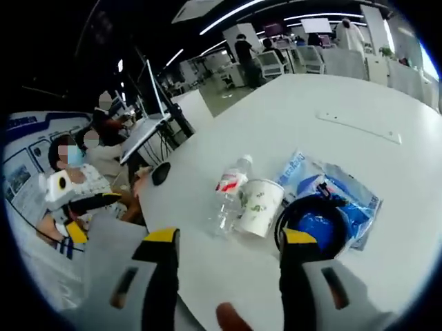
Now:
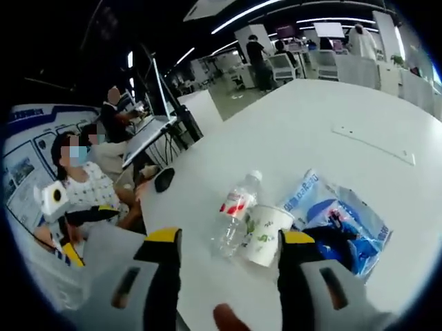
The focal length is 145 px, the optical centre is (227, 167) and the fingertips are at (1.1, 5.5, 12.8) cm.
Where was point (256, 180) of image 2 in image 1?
[247, 162]
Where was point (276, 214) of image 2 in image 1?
[266, 185]
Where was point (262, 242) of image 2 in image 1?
[256, 212]
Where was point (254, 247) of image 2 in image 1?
[248, 217]
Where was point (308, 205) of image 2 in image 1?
[297, 181]
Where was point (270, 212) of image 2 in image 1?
[260, 184]
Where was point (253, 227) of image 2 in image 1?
[246, 199]
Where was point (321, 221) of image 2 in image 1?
[309, 191]
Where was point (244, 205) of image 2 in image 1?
[237, 183]
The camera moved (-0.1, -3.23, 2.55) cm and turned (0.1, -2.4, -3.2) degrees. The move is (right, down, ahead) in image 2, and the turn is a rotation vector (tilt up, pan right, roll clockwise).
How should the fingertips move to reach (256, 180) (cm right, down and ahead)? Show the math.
Match in image 1: (247, 162)
Lens distortion: too large to triangulate
Depth by eye ≈ 28.4 cm
Right of the camera = (x − centre x) × depth / focal length = (256 − 227) × 28.4 / 145 = 5.7 cm
Down from the camera = (y − centre y) × depth / focal length = (180 − 167) × 28.4 / 145 = 2.5 cm
Offset = (right, down, depth) − fingertips = (5.7, 2.5, 28.4) − (1.1, 5.5, 12.8) = (4.6, -3.0, 15.6) cm
Between the fingers? no
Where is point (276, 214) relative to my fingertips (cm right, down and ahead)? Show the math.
Match in image 1: (266, 185)
Lens distortion: too large to triangulate
Depth by eye ≈ 18.1 cm
Right of the camera ≈ 6.6 cm
Down from the camera ≈ 6.3 cm
Offset = (right, down, depth) − fingertips = (6.6, 6.3, 18.1) − (1.1, 5.5, 12.8) = (5.5, 0.8, 5.3) cm
Between the fingers? no
